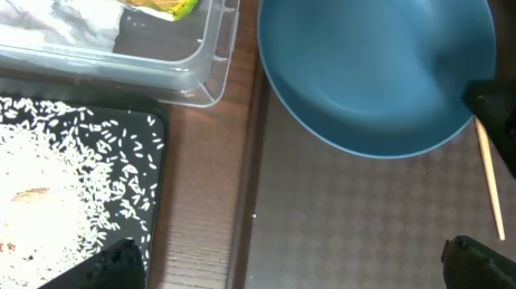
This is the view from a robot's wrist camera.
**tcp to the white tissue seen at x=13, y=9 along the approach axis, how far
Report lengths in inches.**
8 inches

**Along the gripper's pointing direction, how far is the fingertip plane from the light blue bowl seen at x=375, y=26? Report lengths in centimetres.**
28 centimetres

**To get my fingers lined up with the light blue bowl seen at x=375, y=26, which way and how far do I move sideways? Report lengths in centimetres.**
Right by 8 centimetres

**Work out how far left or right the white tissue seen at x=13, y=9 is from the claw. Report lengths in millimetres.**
Left by 207 millimetres

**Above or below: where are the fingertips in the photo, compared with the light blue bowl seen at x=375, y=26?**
Below

